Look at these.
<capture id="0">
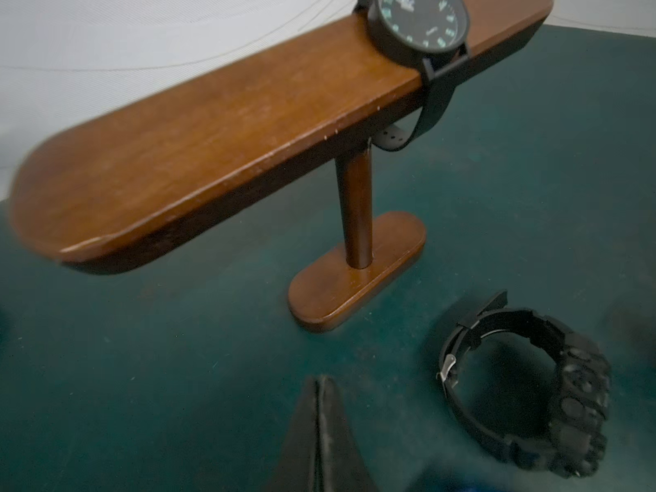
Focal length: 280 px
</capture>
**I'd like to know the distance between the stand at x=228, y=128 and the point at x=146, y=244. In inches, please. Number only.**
1.6

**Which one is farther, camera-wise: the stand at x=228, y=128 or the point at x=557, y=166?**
point at x=557, y=166

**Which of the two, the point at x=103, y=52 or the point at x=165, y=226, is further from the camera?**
point at x=103, y=52

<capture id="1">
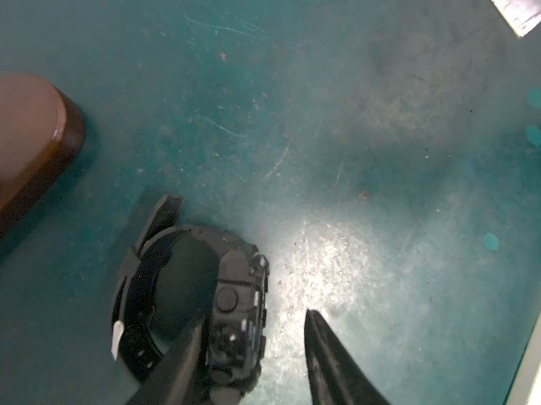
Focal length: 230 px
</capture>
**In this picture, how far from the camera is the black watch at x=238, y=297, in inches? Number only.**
3.0

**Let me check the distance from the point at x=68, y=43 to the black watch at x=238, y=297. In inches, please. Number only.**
6.1

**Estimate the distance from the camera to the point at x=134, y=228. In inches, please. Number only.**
4.6

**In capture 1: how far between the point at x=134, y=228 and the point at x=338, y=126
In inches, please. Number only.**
5.2

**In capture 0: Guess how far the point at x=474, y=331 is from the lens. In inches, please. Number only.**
6.6

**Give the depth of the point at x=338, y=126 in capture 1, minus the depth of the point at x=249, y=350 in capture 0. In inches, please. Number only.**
-1.8

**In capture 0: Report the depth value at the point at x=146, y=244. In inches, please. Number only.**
3.0

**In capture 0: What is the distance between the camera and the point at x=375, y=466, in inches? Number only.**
5.9

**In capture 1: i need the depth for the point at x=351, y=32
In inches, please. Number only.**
6.0

